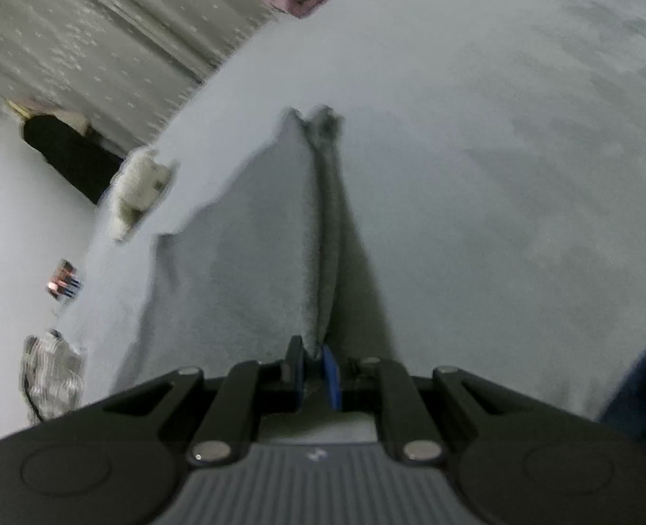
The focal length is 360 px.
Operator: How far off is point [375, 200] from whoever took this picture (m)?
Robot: Around 0.238 m.
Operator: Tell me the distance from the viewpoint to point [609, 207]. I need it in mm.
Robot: It's about 122 mm away.
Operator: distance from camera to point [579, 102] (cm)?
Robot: The depth is 15.3 cm.
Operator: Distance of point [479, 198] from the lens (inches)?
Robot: I'd say 7.1 in.
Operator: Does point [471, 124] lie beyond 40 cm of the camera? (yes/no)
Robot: no
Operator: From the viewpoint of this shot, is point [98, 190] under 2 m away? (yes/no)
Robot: no
